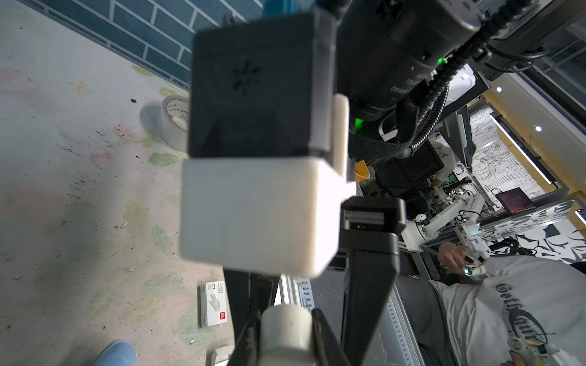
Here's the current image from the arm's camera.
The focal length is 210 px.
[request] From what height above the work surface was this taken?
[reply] about 33.4 cm
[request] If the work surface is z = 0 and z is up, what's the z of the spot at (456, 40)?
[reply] about 35.4 cm
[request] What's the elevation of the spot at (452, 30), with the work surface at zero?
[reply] about 35.4 cm
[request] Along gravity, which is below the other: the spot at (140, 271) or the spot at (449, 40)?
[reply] the spot at (140, 271)
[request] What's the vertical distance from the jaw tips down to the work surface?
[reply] about 25.2 cm
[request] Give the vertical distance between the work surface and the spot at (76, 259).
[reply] about 0.0 cm
